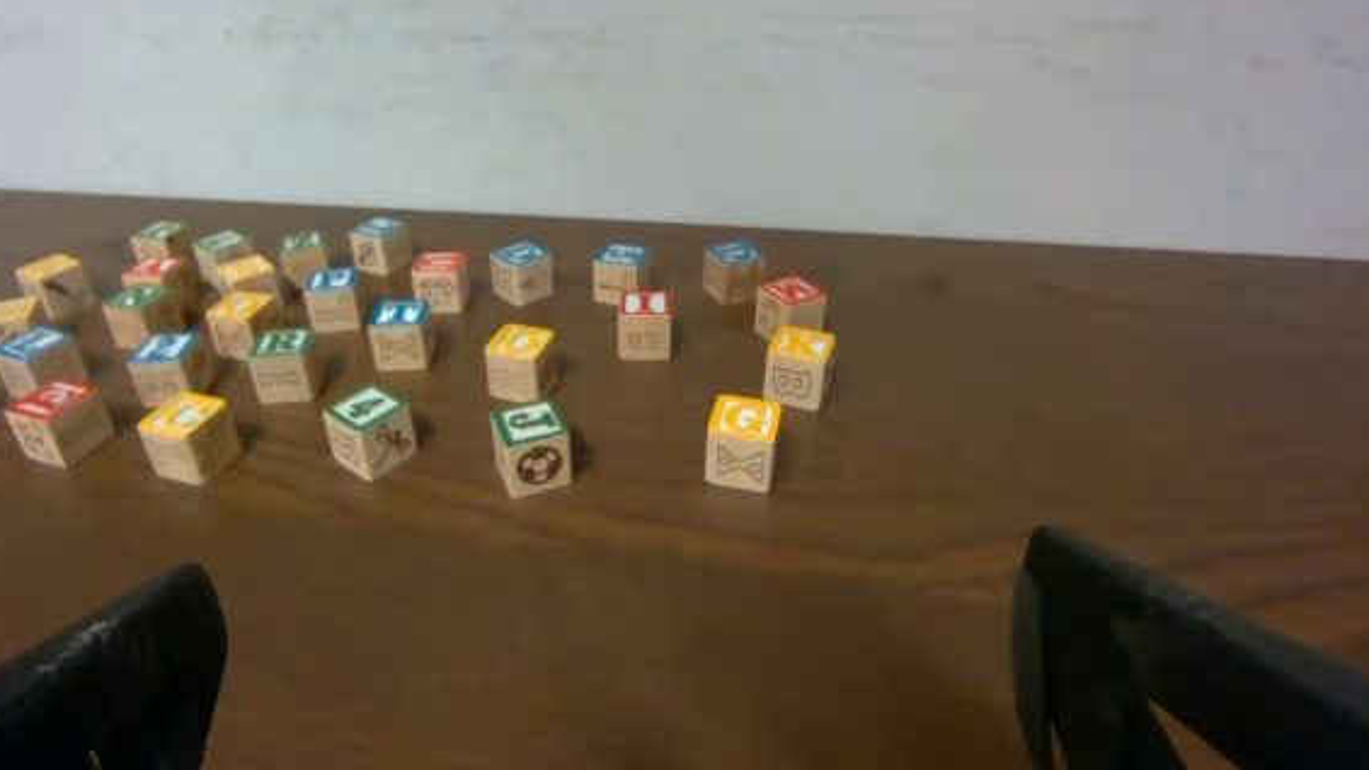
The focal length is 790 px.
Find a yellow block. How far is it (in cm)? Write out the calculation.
Pixel: (742, 417)
Edges: (713, 413), (778, 423)
Size in the image = sqrt((778 - 713)^2 + (423 - 413)^2) = 66 px
True size: about 2.9 cm
Depth = focal length * true size / size in the image = 790 * 2.9 / 66 = 34.7 cm
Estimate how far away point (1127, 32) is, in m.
0.498
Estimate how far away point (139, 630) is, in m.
0.079
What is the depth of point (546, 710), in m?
0.268
